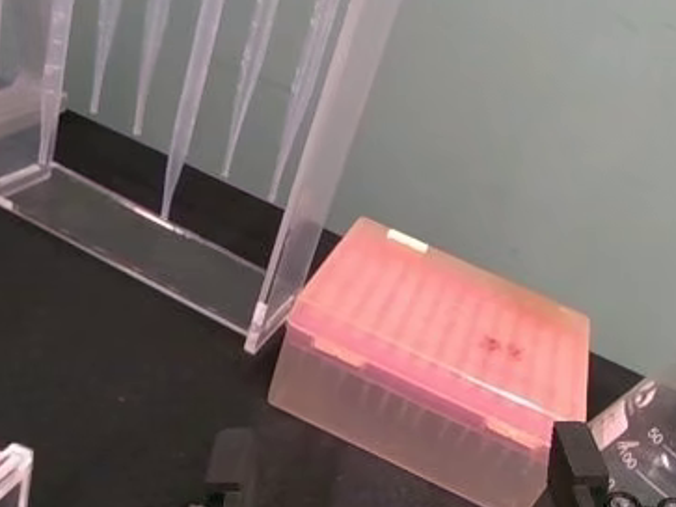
If you measured straight from the point at column 675, row 68 to the point at column 166, row 194 with a ruler, what would you get?
=> Best guess: 44.9 cm.
Could you estimate how far the point at column 498, row 0 is from the camera?
=> Estimated at 61.4 cm.
which is nearer, the point at column 347, row 168 or the point at column 662, row 207
=> The point at column 662, row 207 is nearer.
Range to the point at column 166, row 194?
=> Around 33.7 cm.
